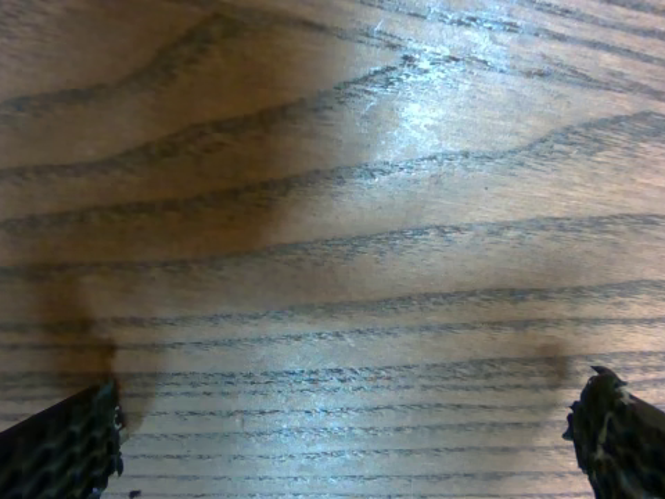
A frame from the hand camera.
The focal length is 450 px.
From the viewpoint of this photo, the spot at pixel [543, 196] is 9.0 cm away.
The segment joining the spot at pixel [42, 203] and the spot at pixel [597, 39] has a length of 10.7 cm.
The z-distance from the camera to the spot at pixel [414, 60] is 8.1 cm.
